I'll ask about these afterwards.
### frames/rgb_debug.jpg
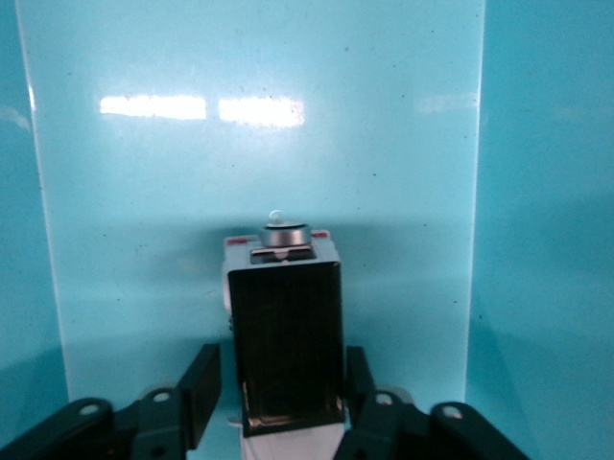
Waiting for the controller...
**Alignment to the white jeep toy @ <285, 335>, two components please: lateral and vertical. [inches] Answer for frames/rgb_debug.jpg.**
right 0.1, then up 0.8

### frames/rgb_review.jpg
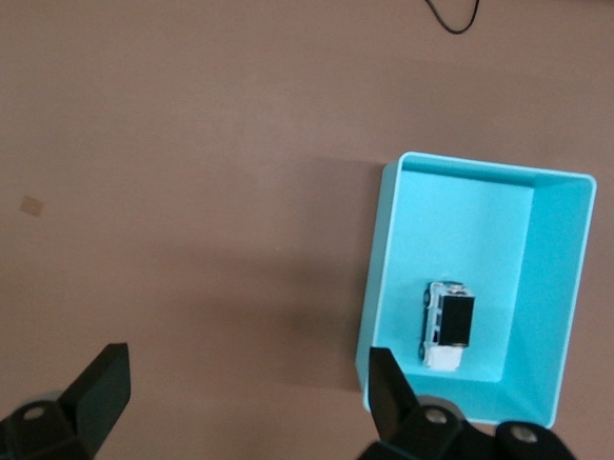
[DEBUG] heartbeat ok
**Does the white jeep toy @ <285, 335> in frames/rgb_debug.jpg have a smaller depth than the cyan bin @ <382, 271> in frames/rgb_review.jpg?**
Yes.

